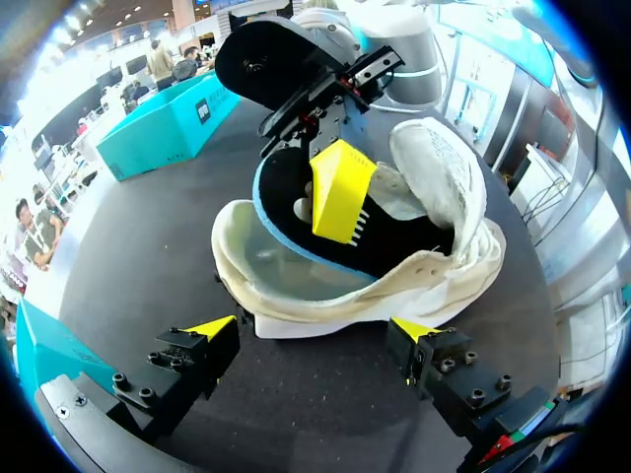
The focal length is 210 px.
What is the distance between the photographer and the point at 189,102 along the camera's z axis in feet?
0.984

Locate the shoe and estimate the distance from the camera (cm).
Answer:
(296, 291), 12.0 cm

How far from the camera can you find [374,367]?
0.160m

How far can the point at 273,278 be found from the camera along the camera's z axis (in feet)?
0.390

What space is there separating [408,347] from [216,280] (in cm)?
20.2

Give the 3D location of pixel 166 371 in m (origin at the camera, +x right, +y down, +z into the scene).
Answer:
(-0.049, 0.044, 0.046)

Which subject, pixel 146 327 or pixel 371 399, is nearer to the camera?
pixel 371 399

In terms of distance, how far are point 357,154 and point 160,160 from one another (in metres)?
0.468

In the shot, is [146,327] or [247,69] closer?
[247,69]

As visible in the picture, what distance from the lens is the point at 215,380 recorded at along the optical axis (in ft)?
0.226

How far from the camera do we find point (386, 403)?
0.138 metres

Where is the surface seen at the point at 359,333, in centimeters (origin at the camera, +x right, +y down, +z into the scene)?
(4.3, 8.6, 17.9)

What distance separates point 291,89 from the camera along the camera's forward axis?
0.117 meters

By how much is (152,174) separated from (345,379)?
519 millimetres

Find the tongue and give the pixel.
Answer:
[443, 167]

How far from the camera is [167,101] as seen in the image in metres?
0.485

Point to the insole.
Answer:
(404, 248)

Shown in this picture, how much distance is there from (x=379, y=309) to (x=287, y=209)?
0.087 metres

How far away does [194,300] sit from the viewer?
201 mm

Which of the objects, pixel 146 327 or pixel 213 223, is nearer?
pixel 146 327
